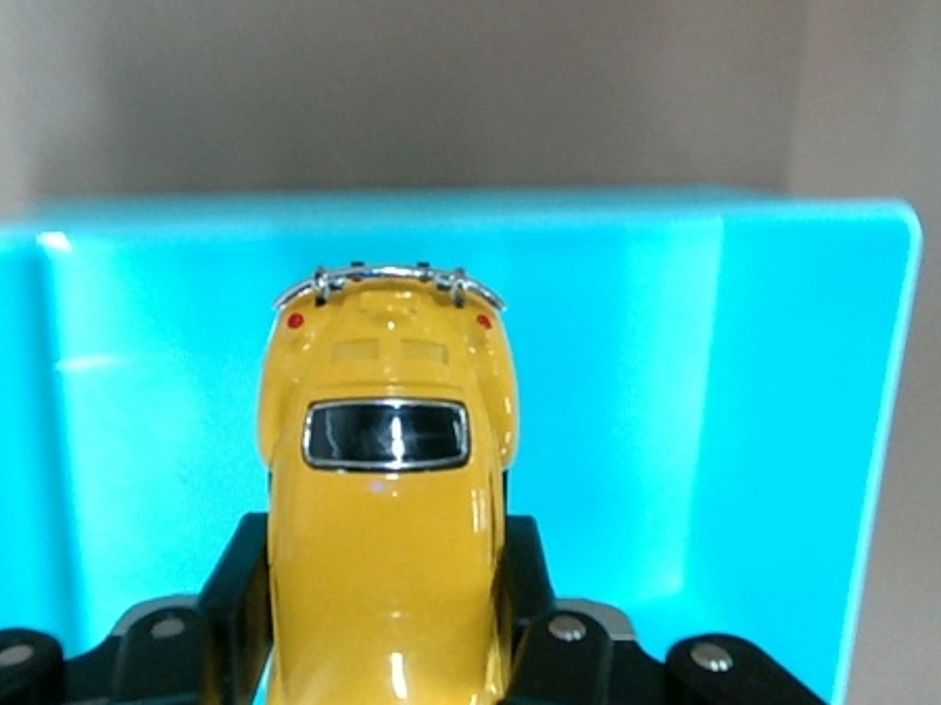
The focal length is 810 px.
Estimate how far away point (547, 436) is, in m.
0.38
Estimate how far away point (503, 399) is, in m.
0.15
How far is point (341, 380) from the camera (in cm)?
13.5
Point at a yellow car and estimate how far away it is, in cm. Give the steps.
Position in the image: (387, 466)
Edge pixels: (272, 505), (503, 505)
Apparent size = 503 - 272 = 231 px
Real size ≈ 3.9 cm
Distance = focal length · real size / apparent size = 810 · 3.9 / 231 = 13.7 cm
